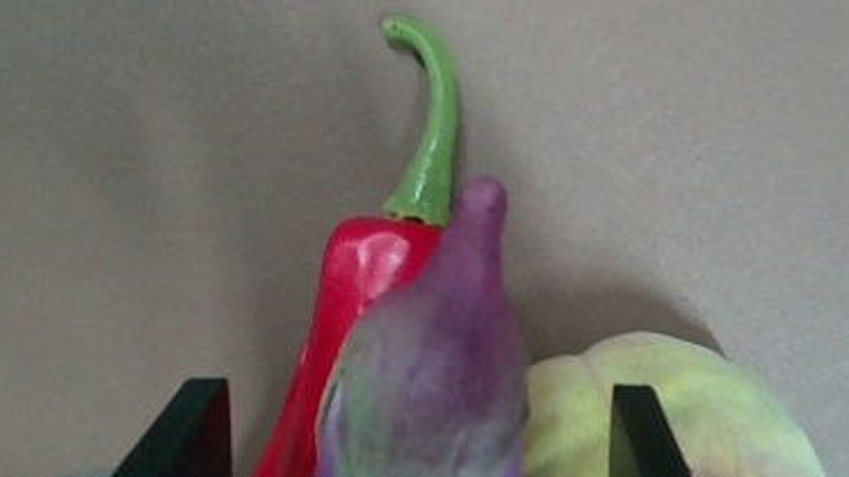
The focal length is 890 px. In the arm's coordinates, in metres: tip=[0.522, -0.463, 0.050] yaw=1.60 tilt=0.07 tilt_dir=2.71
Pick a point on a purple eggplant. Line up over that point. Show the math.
Purple eggplant: at (423, 453)
Going straight down, the gripper lands at: (419, 453)
Error right in the image ≈ 0.001 m
Error up in the image ≈ 0.012 m
Image right, in the arm's axes = (cos(yaw), sin(yaw)) = (cos(1.60), sin(1.60)) = (-0.029, 1.000)
Image up, in the arm's axes = (-sin(yaw), cos(yaw)) = (-1.000, -0.029)
Move = error right × image right + error up × image up = 0.001 × (-0.029, 1.000) + 0.012 × (-1.000, -0.029) = (-0.012, 0.001) m
Goal = tip + move = (0.522, -0.463) + (-0.012, 0.001) = (0.510, -0.462) m
Length of the move = √((-0.012)² + 0.001²) = 0.012 m
Lined up to begin with (within 0.02 m)? 0.012 < 0.02, so yes
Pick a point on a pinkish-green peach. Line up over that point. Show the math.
Pinkish-green peach: at (742, 441)
Going straight down, the gripper lands at: (419, 453)
Error right in the image ≈ 0.059 m
Error up in the image ≈ 0.002 m
Image right, in the arm's axes = (cos(yaw), sin(yaw)) = (cos(1.60), sin(1.60)) = (-0.029, 1.000)
Image up, in the arm's axes = (-sin(yaw), cos(yaw)) = (-1.000, -0.029)
Move = error right × image right + error up × image up = 0.059 × (-0.029, 1.000) + 0.002 × (-1.000, -0.029) = (-0.004, 0.059) m
Goal = tip + move = (0.522, -0.463) + (-0.004, 0.059) = (0.518, -0.404) m
Length of the move = √((-0.004)² + 0.059²) = 0.059 m
Lined up to begin with (within 0.02 m)? 0.059 ≥ 0.02, so no
